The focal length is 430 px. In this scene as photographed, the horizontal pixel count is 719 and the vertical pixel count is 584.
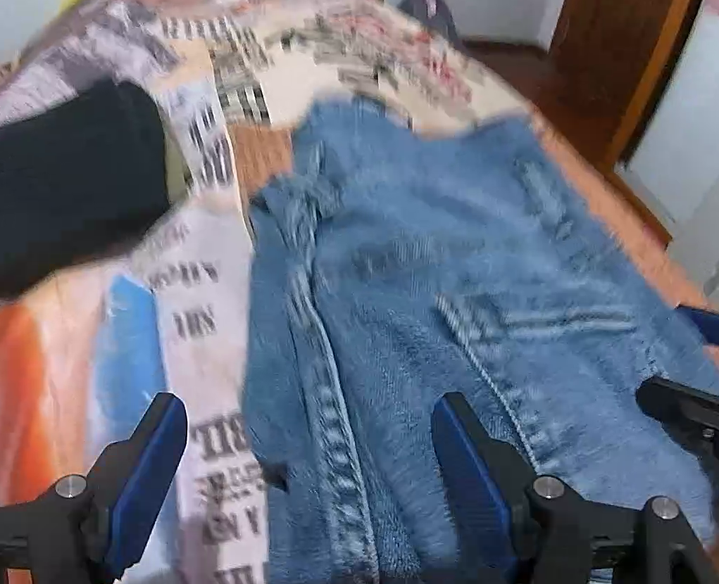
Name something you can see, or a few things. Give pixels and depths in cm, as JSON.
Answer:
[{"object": "folded black garment", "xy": [48, 195], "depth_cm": 26.7}]

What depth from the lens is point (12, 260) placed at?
9.56 inches

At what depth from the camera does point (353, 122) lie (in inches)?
8.86

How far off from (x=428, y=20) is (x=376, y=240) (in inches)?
64.94

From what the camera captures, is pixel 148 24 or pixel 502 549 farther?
pixel 148 24

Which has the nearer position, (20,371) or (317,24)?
(20,371)

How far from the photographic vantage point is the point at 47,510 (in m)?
0.056

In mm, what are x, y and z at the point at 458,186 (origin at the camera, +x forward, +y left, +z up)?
(207, -50, 52)

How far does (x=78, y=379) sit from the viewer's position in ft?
0.689

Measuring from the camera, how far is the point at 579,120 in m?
1.631

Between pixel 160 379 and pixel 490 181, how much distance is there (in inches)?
7.79

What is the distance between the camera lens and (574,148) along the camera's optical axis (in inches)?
57.91

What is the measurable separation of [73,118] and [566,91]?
84.09 inches

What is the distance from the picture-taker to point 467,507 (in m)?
0.086

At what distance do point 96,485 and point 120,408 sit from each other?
0.472ft

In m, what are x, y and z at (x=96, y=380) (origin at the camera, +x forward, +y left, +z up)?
(0.206, 0.146, -0.050)

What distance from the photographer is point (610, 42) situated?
5.058ft

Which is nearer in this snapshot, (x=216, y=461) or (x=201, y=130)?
(x=216, y=461)
